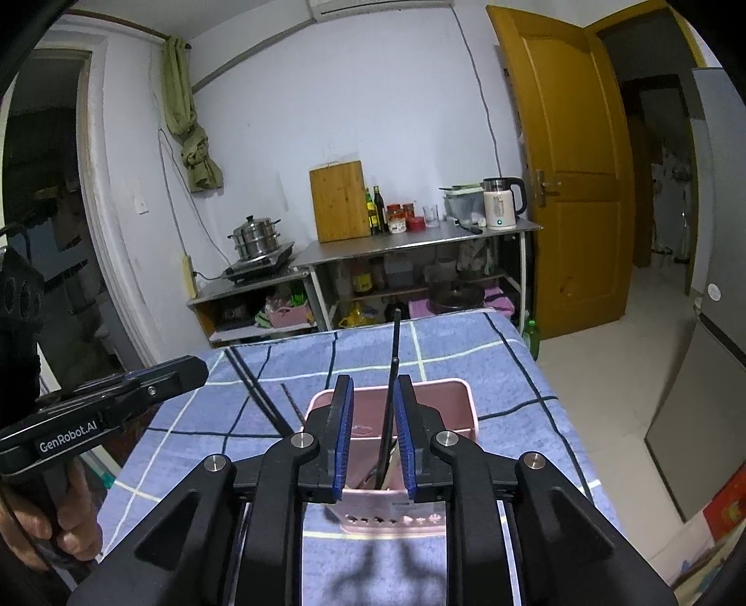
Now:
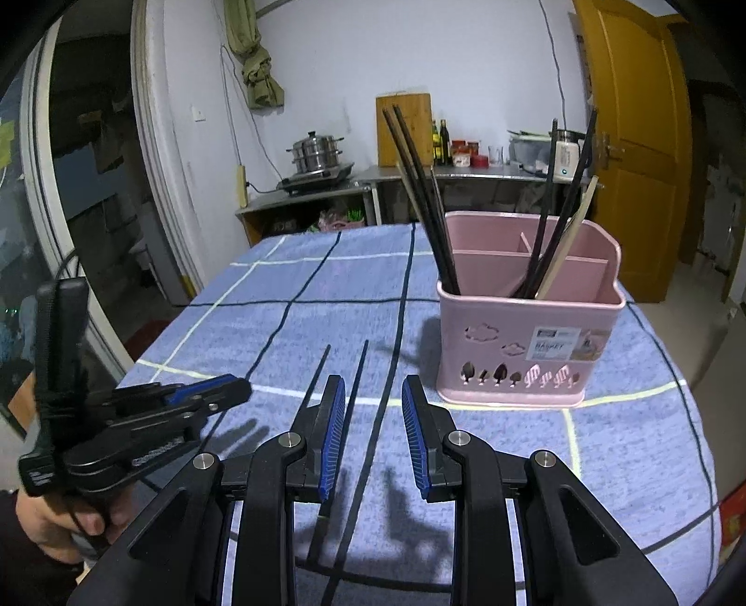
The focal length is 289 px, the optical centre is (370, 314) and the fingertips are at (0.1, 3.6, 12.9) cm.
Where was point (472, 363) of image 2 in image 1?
[352, 515]
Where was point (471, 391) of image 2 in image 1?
[361, 527]
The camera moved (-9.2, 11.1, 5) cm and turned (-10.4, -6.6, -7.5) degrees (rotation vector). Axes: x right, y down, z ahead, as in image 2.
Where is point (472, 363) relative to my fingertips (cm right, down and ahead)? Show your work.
In image 1: (352, 515)
Lens distortion: too large to triangulate
Depth by eye: about 21.3 cm
Right of the camera: about 8.0 cm
Down from the camera: about 3.8 cm
Offset = (right, down, depth) - fingertips = (8.0, 3.8, 21.3) - (0.1, 3.6, 12.9) = (7.9, 0.2, 8.4) cm
If I closed now, would that point be between the fingertips? no
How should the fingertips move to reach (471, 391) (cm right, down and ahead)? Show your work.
In image 1: (361, 527)
Lens distortion: too large to triangulate
Depth by eye: about 23.0 cm
Right of the camera: about 8.7 cm
Down from the camera: about 6.6 cm
Offset = (right, down, depth) - fingertips = (8.7, 6.6, 23.0) - (0.1, 3.6, 12.9) = (8.6, 3.0, 10.1) cm
If I closed now, would that point be between the fingertips? no
